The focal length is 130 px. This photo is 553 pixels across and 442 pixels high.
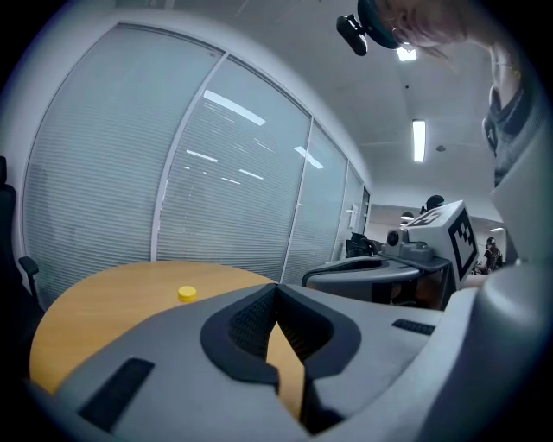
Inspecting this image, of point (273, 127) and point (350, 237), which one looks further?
point (350, 237)

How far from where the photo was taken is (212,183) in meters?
0.765

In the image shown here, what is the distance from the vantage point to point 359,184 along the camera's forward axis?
2.535m

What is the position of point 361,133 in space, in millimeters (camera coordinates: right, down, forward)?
(1911, -1981, 2306)

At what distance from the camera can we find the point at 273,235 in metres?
1.155

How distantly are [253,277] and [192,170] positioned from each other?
2.448ft

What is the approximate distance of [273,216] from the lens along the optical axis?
1.125 meters

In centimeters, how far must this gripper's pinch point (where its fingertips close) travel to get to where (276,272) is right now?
121.9

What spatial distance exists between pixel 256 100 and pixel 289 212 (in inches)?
40.86

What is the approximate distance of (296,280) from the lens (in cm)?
147.6

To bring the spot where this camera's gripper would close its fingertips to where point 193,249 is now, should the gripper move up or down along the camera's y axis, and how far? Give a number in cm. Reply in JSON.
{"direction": "down", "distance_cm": 13.1}

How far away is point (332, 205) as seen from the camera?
1783 millimetres

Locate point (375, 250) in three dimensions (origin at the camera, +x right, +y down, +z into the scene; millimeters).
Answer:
(546, 165, 613)

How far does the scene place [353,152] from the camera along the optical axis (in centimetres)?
218.0

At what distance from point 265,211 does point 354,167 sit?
217.6 centimetres

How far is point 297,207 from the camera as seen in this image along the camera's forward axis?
1297 millimetres

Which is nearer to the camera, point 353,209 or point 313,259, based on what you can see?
point 313,259

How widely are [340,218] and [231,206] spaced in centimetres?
180.4

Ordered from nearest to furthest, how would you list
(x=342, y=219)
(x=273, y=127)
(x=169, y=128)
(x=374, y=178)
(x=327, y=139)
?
1. (x=169, y=128)
2. (x=273, y=127)
3. (x=327, y=139)
4. (x=342, y=219)
5. (x=374, y=178)

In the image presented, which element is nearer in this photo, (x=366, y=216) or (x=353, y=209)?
(x=353, y=209)

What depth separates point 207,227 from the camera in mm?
788

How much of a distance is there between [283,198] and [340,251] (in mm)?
1740

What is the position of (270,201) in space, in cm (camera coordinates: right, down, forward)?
(-4.9, -16.4, 108.4)

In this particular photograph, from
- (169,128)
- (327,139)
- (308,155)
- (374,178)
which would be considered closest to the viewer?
(169,128)

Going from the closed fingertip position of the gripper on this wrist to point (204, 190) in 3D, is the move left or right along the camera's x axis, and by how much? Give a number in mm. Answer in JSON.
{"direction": "left", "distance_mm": 458}

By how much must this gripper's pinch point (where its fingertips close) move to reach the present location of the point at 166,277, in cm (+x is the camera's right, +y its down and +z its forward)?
(-51.9, 20.9, 36.1)

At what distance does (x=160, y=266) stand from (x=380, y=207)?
4714 millimetres
